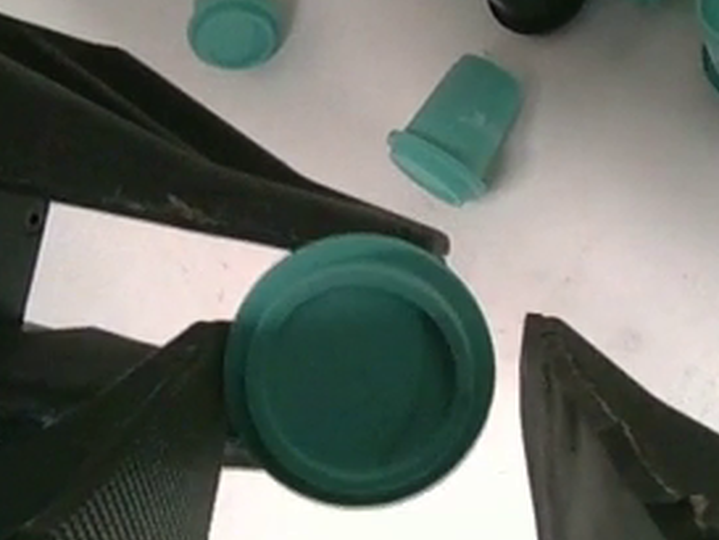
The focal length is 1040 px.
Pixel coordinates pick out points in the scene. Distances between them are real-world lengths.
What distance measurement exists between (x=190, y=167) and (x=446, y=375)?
0.05 metres

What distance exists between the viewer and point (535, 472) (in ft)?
0.45

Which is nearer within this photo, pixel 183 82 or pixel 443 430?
pixel 443 430

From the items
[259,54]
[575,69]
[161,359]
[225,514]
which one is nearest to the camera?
[161,359]

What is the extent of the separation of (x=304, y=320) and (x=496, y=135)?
0.20 metres

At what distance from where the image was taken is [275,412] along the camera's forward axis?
0.15 meters

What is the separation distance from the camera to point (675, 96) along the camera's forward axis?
0.32 metres

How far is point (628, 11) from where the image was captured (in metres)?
0.33

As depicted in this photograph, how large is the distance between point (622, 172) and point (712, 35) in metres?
0.06

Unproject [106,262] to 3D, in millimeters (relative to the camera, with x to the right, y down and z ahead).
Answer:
(-110, -4, 452)

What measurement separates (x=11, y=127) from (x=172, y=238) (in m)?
0.29

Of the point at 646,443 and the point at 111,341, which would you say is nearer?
the point at 646,443

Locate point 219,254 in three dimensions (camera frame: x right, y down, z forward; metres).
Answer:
(-0.056, -0.007, 0.414)

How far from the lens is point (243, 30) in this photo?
0.40 meters

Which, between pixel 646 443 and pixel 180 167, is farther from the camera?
pixel 180 167

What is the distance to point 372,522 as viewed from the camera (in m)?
0.35

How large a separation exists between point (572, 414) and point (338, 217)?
6.3cm

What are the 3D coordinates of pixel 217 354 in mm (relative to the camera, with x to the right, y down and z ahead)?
(-19, 11, 141)

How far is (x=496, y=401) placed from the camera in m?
0.33

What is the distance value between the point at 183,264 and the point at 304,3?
11.7 centimetres

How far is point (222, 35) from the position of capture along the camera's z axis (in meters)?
0.40

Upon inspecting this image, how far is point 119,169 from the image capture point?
15.0 centimetres

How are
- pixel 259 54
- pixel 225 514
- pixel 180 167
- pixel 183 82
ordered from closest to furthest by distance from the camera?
1. pixel 180 167
2. pixel 225 514
3. pixel 259 54
4. pixel 183 82
